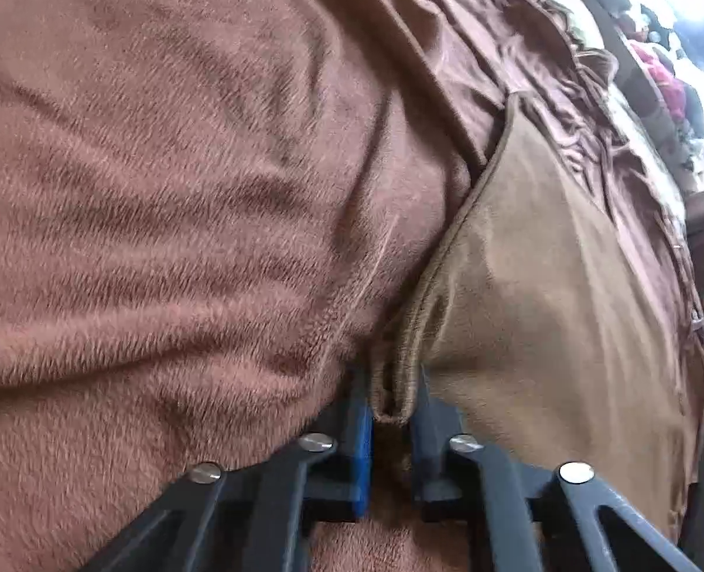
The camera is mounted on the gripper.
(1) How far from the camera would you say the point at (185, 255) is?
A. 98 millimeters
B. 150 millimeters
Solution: A
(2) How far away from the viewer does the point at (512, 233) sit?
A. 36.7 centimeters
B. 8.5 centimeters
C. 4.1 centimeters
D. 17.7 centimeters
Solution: D
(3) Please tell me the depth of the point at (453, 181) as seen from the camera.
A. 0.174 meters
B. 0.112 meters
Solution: A
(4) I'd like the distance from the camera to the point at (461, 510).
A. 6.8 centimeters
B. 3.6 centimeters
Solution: A
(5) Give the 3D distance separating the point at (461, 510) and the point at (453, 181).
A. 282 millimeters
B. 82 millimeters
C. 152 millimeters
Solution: C
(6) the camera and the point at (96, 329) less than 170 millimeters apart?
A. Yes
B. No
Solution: A
